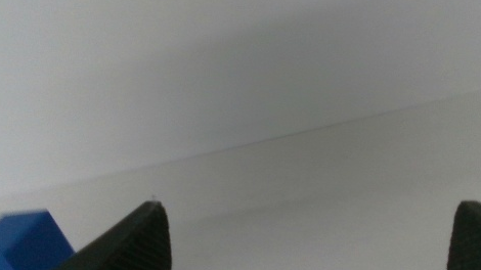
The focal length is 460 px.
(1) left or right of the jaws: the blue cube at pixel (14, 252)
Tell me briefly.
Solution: Left, that's it.
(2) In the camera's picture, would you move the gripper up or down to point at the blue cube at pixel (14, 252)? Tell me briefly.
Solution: Shift down.
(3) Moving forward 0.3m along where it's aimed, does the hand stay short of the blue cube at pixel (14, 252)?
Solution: no
